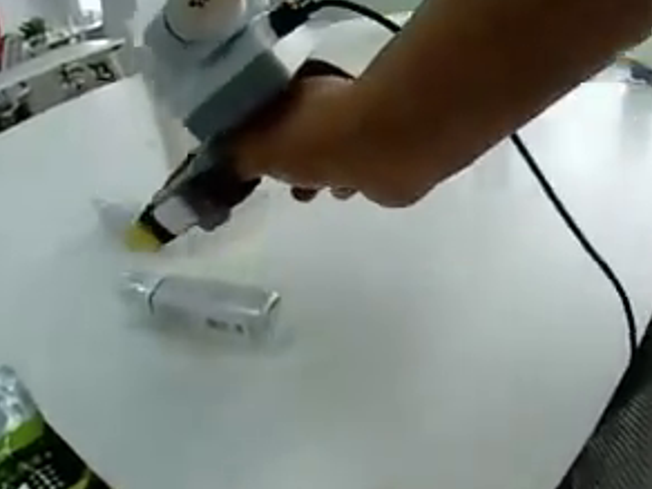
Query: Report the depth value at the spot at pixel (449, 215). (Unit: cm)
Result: 38.2 centimeters.
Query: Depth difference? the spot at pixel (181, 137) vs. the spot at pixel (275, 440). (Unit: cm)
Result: 14.9 centimeters.
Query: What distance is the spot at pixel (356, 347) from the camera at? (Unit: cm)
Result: 26.9 centimeters.
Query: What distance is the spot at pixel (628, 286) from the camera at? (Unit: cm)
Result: 29.2 centimeters.
